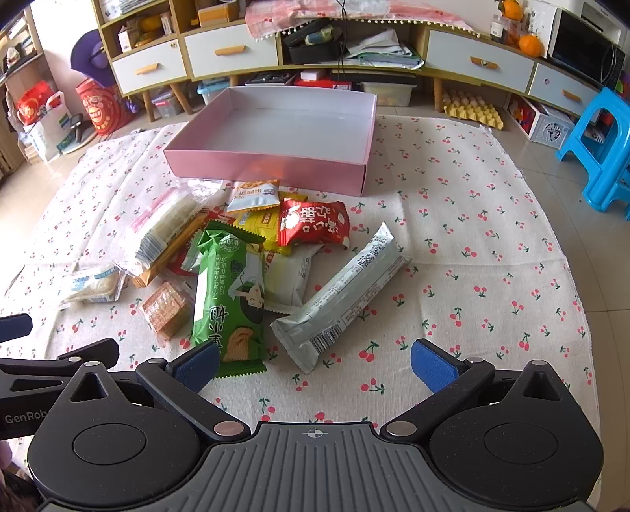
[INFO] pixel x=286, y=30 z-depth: 785 mm
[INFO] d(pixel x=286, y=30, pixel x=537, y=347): 1135 mm
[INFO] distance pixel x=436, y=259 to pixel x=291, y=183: 178 mm
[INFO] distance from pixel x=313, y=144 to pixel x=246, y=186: 138 mm
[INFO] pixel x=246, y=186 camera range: 287 mm
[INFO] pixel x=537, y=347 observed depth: 208 mm
